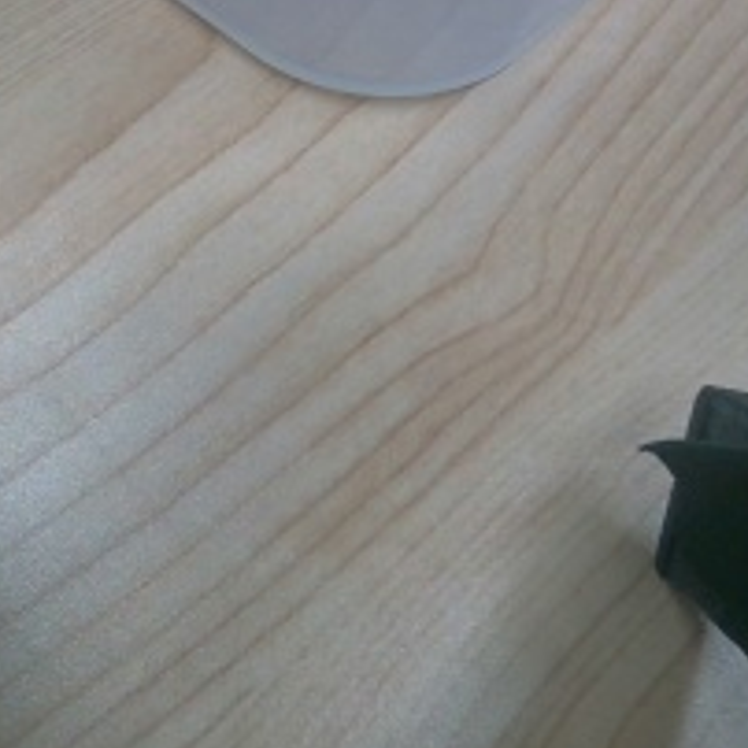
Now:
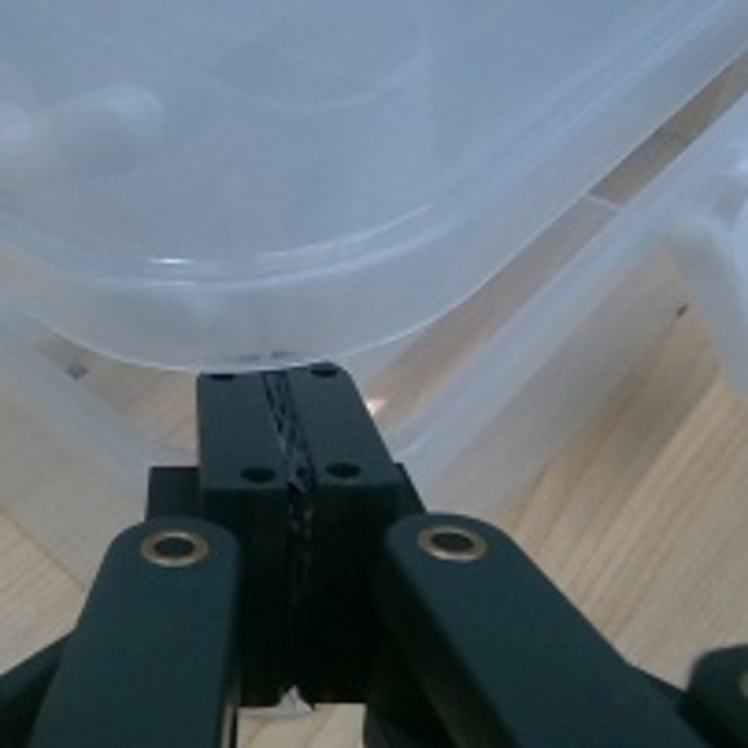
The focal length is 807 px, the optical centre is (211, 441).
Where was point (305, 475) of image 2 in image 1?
out of view
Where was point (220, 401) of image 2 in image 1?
out of view
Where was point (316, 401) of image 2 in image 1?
out of view
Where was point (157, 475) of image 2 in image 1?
out of view
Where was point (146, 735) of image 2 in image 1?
on the gripper
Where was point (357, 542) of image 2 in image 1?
out of view
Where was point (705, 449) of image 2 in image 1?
out of view
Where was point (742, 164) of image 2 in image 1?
out of view
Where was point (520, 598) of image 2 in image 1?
on the gripper
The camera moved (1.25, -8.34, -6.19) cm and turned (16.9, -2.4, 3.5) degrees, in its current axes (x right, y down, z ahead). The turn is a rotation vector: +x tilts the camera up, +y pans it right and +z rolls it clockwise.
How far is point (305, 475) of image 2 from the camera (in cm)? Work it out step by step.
In image 1: out of view, so can't triangulate
Estimated depth ≈ 9.1 cm
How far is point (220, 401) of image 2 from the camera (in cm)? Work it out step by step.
In image 1: out of view, so can't triangulate
Estimated depth ≈ 10.8 cm
